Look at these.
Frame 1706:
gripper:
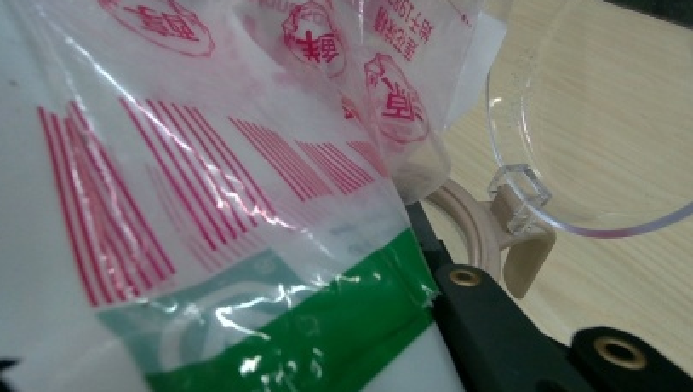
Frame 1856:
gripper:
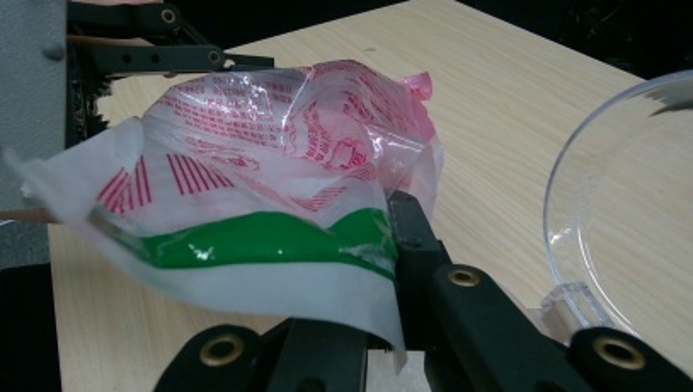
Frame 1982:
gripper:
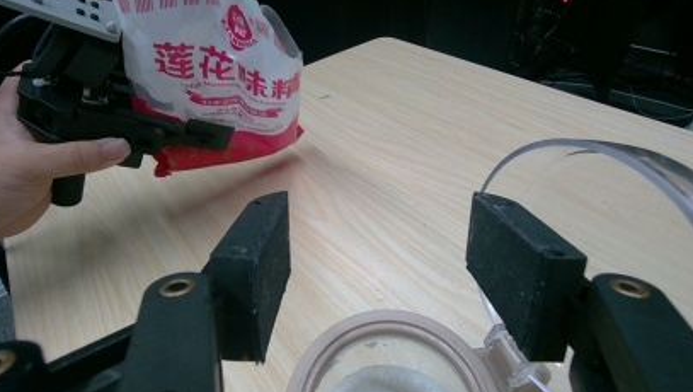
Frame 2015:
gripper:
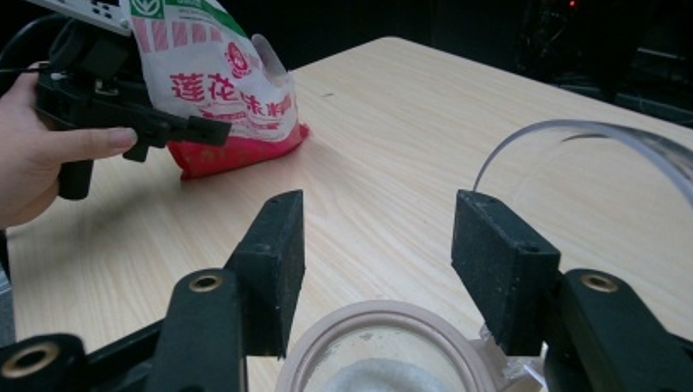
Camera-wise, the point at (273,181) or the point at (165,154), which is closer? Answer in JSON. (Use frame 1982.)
{"value": "point at (165,154)"}
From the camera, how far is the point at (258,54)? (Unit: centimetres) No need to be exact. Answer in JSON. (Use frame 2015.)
{"value_cm": 32}
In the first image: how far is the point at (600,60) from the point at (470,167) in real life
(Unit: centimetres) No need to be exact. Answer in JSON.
{"value_cm": 20}
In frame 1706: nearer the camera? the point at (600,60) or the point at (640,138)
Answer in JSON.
{"value": "point at (640,138)"}
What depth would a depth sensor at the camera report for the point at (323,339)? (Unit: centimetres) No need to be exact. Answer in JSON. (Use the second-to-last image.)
{"value_cm": 15}
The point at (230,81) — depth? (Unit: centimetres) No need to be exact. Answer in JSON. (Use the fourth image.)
{"value_cm": 31}
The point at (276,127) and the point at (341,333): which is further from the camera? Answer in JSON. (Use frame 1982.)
{"value": "point at (276,127)"}
